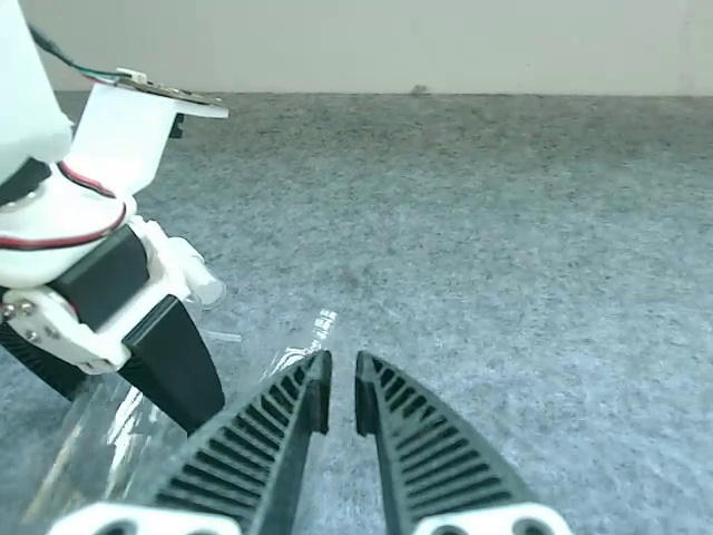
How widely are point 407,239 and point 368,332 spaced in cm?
7.2

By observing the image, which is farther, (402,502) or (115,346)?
(115,346)

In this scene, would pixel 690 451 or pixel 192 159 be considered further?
pixel 192 159

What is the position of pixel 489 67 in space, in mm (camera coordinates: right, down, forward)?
(97, -161, 406)

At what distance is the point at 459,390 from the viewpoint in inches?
8.57

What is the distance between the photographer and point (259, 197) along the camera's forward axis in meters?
0.323

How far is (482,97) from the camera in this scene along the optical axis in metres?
0.409

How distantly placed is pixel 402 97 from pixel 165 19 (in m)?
0.197

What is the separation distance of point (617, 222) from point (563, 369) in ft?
0.387

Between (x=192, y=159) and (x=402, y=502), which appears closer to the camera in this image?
(x=402, y=502)

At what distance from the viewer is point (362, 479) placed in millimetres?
191

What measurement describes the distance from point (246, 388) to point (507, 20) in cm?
32.8

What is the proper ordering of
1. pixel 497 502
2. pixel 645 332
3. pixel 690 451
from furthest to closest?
pixel 645 332 → pixel 690 451 → pixel 497 502

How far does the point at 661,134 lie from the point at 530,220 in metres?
0.148

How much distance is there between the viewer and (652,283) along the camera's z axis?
261 mm

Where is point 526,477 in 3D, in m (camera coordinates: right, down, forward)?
(0.059, 0.079, 0.191)

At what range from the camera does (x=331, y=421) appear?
0.209 meters

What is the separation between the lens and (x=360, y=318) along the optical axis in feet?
0.814

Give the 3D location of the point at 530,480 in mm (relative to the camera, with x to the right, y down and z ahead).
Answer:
(61, 80, 190)

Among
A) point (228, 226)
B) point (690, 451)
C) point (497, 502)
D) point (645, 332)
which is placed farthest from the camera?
point (228, 226)

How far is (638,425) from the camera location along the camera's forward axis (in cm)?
20.5

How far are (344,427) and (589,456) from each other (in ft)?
0.317

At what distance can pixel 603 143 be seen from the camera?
35.7cm
